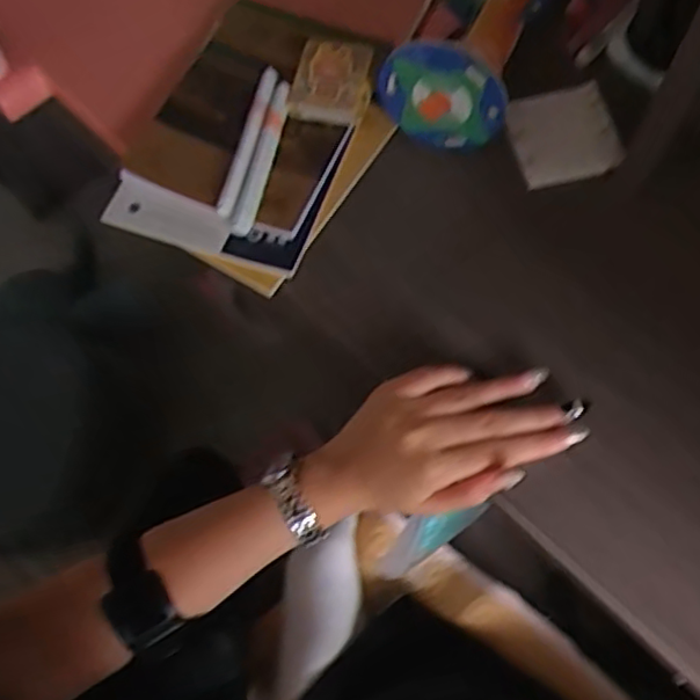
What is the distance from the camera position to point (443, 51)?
439 millimetres

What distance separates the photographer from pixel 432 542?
1.939 ft

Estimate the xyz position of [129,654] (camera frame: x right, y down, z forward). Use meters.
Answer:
(-0.134, 0.184, 0.426)

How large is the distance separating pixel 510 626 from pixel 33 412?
0.836 m

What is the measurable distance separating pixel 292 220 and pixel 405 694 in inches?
15.00

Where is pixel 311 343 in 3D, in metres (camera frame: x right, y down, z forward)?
(-0.058, -0.009, 1.047)

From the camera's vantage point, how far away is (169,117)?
51.4 centimetres

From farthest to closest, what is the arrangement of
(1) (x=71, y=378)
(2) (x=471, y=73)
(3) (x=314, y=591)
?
1. (1) (x=71, y=378)
2. (3) (x=314, y=591)
3. (2) (x=471, y=73)

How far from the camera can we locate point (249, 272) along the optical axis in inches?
18.19

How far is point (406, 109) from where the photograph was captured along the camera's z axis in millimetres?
494

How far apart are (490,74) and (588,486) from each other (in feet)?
0.849

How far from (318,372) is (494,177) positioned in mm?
606

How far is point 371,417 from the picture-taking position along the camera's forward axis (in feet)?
1.409

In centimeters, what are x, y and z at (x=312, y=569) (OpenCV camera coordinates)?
(-3.3, 19.3, 61.7)

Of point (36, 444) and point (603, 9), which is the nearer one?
point (603, 9)

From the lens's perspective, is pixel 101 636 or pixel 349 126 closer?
pixel 101 636

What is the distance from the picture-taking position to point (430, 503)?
419 mm

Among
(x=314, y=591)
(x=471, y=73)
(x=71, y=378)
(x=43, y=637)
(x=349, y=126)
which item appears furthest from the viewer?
(x=71, y=378)

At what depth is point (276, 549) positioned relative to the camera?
0.453 metres

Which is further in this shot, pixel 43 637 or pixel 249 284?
pixel 249 284

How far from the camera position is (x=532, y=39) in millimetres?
530

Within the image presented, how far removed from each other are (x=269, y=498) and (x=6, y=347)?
827 millimetres

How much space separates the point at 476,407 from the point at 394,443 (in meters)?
0.054
